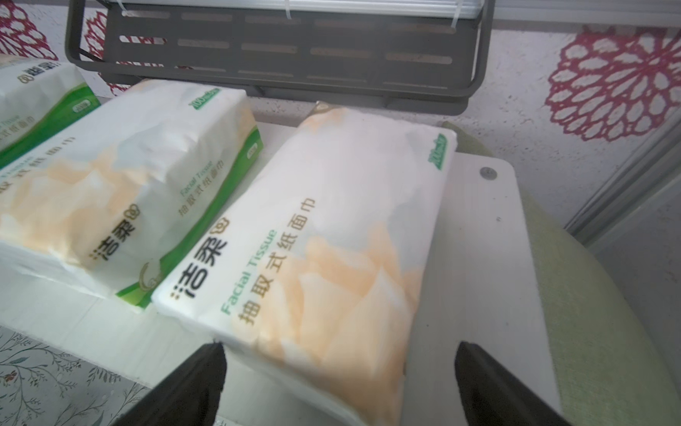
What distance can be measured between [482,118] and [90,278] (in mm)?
468

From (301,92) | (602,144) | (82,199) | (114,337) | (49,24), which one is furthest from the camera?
(49,24)

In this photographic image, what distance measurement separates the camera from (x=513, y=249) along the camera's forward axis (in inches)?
6.21

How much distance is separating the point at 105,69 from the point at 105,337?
333mm

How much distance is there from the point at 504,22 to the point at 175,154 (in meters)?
0.384

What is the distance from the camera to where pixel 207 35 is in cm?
33.1

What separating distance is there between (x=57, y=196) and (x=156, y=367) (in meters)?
0.085

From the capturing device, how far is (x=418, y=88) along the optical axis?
0.286 meters

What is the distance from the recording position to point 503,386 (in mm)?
72

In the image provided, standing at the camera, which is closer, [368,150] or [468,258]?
[368,150]

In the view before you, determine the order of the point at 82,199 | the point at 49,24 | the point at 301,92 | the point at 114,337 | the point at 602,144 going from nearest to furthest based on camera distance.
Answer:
the point at 82,199, the point at 114,337, the point at 301,92, the point at 602,144, the point at 49,24

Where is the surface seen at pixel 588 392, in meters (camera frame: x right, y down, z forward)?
(0.171, 0.116, 0.179)

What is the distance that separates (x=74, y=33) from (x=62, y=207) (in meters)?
0.353

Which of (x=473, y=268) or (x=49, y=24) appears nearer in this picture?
(x=473, y=268)

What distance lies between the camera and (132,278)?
0.123 m

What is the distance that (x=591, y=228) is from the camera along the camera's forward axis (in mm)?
465

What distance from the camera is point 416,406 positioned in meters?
0.113

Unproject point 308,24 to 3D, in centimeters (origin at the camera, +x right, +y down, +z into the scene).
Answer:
(-3.9, -21.2, 31.2)

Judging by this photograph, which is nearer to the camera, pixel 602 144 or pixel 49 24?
pixel 602 144

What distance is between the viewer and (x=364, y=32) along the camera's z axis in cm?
30.2

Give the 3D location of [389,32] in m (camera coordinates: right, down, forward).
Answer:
(0.057, -0.194, 0.298)

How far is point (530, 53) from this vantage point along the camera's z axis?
330 millimetres

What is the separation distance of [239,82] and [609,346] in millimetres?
429
